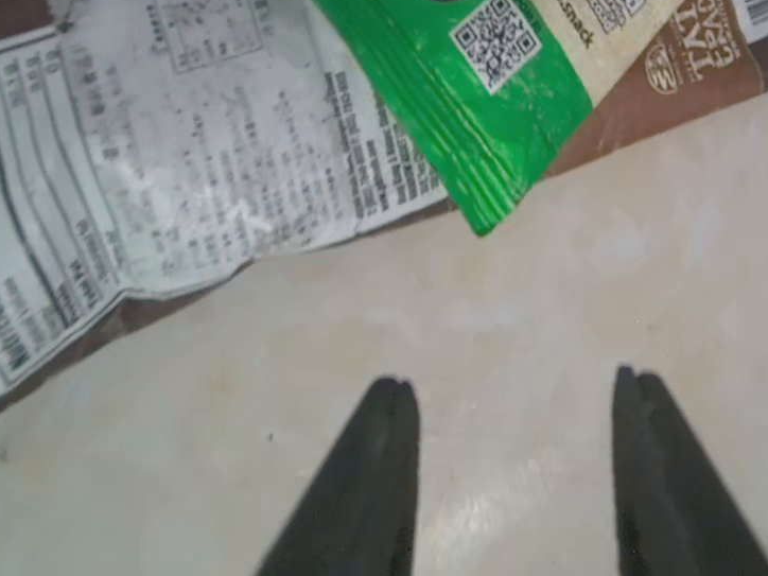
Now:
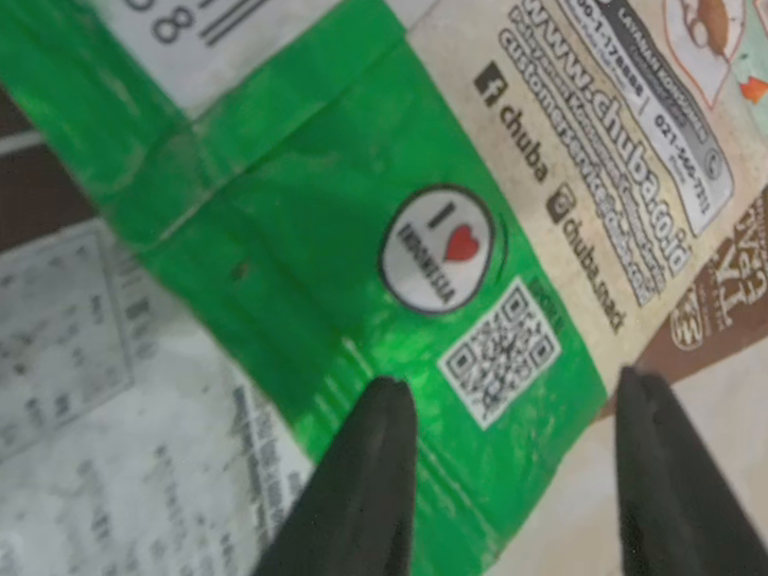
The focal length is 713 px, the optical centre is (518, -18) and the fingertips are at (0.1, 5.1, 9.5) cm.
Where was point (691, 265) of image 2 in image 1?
[648, 13]
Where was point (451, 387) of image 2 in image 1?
[461, 54]
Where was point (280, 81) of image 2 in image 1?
out of view
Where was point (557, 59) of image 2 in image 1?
out of view
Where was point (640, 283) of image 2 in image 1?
[602, 13]
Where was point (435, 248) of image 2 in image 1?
out of view
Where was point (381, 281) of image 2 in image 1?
out of view
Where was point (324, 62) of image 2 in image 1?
out of view
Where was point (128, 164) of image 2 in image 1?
out of view
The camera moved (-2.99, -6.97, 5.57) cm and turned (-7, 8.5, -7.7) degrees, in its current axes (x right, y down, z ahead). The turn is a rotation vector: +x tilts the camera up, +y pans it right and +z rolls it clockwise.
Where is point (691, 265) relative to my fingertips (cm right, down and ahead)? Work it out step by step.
Same point in image 1: (648, 13)
Lens distortion: small
Without the rotation = (648, 13) rotated by (7, -8.5, 7.7) degrees = (542, -64)
Shift in y = -64 − 265 = -329 px
Pixels from centre = -64 − (-18) = -46 px
Depth = (focal length × move down − pixels from centre × move ahead) ÷ shift = (713 × (-6.97) − (-46) × 5.57) ÷ (-329) = (-4969.61 − (-256.22)) ÷ (-329) = -4713.39 ÷ (-329) = 14.3 cm
Right of the camera ≈ 3.5 cm
Down from the camera ≈ 5.3 cm
From the fingertips = (right, down, depth) − fingertips = (3.5, 5.3, 14.3) − (0.1, 5.1, 9.5) = (3.4, 0.2, 4.8) cm
Between the fingers? no
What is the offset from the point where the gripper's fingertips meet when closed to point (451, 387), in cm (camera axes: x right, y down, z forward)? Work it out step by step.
Same point in image 1: (461, 54)
Lens distortion: small
Without the rotation = (461, 54) rotated by (7, -8.5, 7.7) degrees = (350, -48)
Shift in y = -48 − 387 = -435 px
Pixels from centre = -48 − (-18) = -30 px
Depth = (focal length × move down − pixels from centre × move ahead) ÷ shift = (713 × (-6.97) − (-30) × 5.57) ÷ (-435) = (-4969.61 − (-167.1)) ÷ (-435) = -4802.51 ÷ (-435) = 11.0 cm
Right of the camera ≈ -1.0 cm
Down from the camera ≈ 5.8 cm
From the fingertips = (right, down, depth) − fingertips = (-1.0, 5.8, 11.0) − (0.1, 5.1, 9.5) = (-1.1, 0.7, 1.5) cm
Between the fingers? maybe
